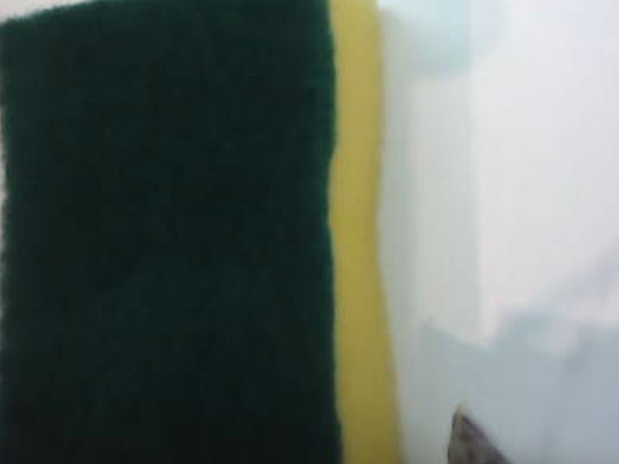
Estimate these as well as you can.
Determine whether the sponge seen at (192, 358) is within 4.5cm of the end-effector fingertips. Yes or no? yes
